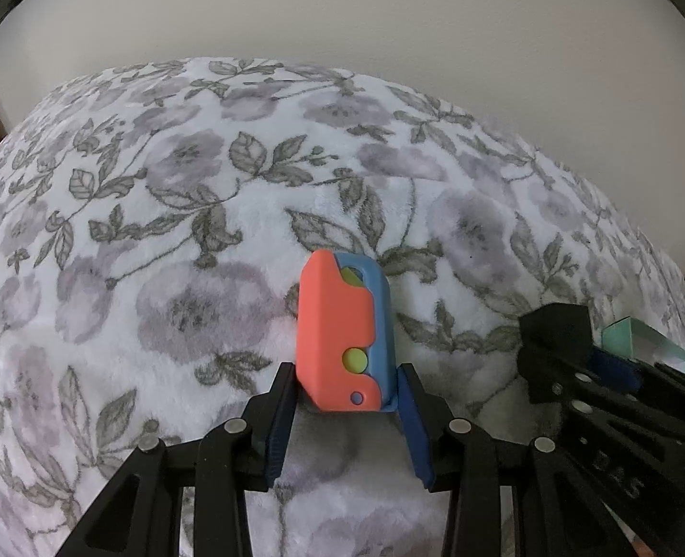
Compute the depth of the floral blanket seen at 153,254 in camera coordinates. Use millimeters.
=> 142 mm
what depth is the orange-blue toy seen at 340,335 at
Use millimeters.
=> 114 mm
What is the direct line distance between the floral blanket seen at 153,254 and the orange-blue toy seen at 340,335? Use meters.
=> 0.116 m
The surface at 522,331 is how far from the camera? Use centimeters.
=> 13.8 cm
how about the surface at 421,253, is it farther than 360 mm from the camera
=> no
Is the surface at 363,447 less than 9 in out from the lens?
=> yes
